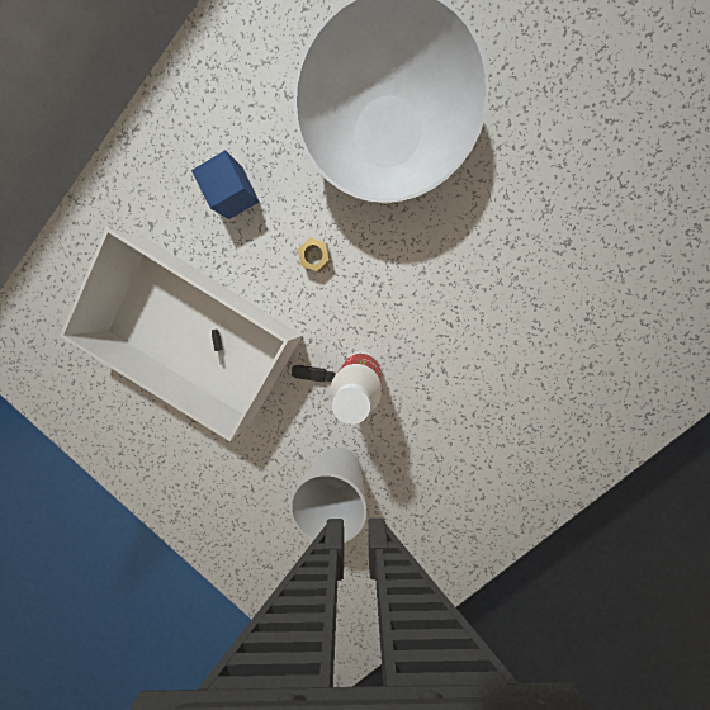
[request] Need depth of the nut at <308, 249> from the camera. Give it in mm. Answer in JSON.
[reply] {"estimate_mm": 361}
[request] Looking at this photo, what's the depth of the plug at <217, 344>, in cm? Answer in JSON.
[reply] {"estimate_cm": 38.2}
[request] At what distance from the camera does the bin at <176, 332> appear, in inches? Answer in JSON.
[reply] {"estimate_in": 15.5}
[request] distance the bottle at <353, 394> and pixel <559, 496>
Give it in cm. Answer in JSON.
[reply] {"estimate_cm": 32.2}
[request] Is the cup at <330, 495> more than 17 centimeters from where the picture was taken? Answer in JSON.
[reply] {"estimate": true}
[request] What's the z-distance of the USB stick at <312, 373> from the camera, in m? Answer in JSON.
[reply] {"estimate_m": 0.380}
